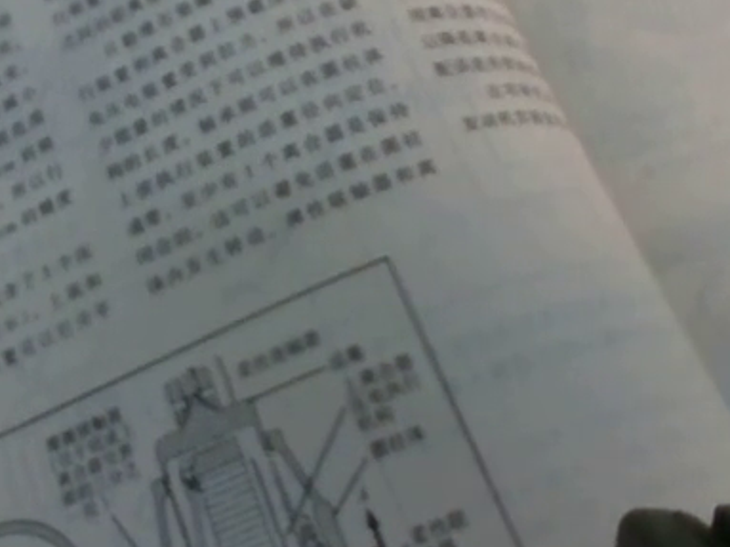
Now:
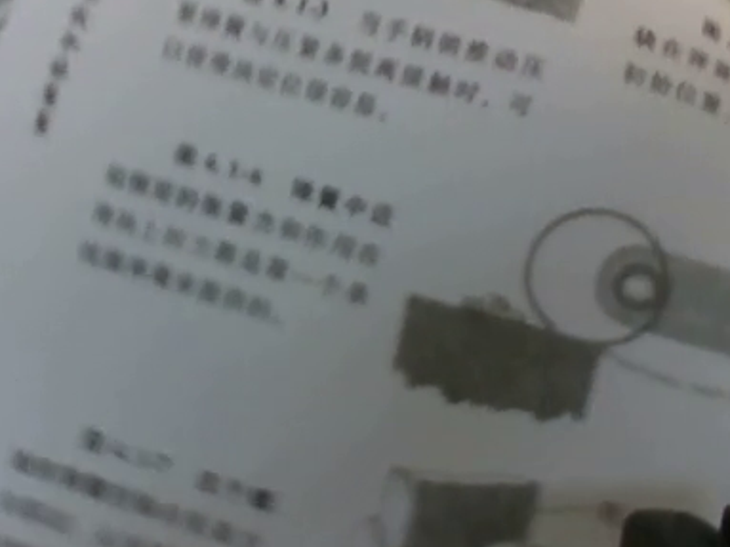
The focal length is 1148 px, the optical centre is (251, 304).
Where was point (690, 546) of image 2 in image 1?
on the gripper
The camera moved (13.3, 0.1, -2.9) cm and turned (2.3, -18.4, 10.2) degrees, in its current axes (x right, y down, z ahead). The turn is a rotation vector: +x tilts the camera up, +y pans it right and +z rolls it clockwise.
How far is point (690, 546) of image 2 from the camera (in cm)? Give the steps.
Match in image 1: it moves with the camera, so can't triangulate
Estimated depth ≈ 10.0 cm
